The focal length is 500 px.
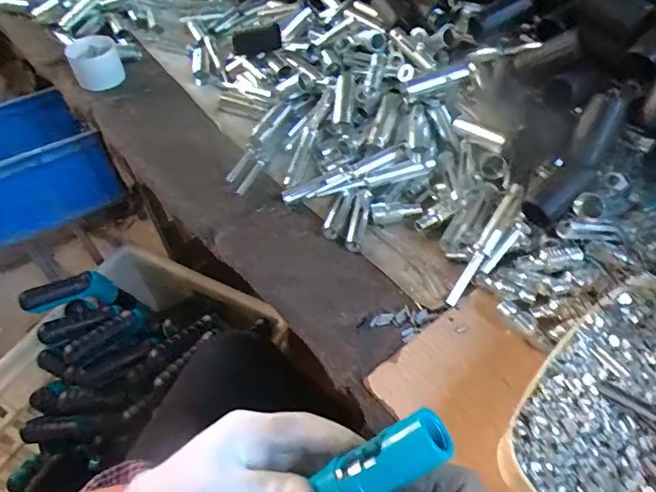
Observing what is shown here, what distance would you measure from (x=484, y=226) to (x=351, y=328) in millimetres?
162

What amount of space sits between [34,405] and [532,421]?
778 mm

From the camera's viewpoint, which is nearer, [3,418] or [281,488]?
[281,488]

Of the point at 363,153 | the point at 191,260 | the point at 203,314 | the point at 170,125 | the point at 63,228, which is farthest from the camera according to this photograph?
the point at 63,228

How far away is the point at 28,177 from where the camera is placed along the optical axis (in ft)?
2.58

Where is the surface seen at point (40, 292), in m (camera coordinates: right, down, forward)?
(-0.436, 0.071, 0.758)

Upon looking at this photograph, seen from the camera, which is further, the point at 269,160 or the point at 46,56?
the point at 46,56

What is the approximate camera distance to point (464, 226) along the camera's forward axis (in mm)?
485

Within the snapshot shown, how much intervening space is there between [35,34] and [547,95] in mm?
743

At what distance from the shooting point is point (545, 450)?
0.32 meters

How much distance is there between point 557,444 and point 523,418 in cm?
2.5

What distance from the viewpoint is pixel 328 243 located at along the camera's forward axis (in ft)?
1.69

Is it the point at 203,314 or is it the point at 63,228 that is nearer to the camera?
the point at 203,314

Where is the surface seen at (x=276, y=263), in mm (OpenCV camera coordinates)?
(-52, 17, 498)

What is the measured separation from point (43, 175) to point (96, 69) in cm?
22.6

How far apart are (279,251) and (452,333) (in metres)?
0.19

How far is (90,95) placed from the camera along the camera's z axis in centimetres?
69.4

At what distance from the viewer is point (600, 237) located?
43.9 centimetres

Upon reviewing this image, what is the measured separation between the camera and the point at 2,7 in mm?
837

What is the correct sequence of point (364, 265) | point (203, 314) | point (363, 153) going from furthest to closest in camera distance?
point (203, 314), point (363, 153), point (364, 265)

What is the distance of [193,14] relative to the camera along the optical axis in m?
0.81

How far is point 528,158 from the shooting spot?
495 mm

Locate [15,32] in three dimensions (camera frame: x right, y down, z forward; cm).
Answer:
(-49.2, -33.7, 78.5)
